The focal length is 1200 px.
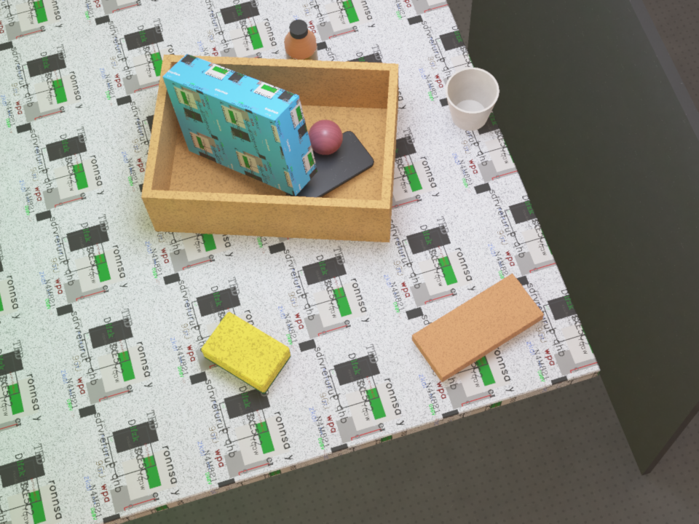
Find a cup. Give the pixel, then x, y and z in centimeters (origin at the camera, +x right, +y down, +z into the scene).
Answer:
[471, 97], at (20.5, -27.6, 201.8)

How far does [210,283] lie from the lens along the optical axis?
190.5 centimetres

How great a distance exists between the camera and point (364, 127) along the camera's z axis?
2.009 m

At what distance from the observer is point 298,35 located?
76.27 inches

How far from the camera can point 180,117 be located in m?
1.926

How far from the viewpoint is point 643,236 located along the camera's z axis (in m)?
2.208

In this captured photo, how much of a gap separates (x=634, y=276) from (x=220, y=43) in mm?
907

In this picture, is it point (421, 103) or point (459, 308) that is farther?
point (421, 103)

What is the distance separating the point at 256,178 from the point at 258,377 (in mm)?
328

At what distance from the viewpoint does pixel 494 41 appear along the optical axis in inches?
111.45

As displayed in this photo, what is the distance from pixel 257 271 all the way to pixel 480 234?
361mm

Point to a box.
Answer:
[477,327]

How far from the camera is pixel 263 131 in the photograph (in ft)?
5.917

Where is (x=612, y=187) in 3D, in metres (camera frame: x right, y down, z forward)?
(0.503, -0.143, 2.298)

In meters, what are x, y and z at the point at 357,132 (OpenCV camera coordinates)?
(0.013, -0.217, 2.006)

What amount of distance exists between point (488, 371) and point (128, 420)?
1.805 ft

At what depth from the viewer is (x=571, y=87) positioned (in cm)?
236.6

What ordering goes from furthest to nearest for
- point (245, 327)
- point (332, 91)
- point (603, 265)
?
1. point (603, 265)
2. point (332, 91)
3. point (245, 327)
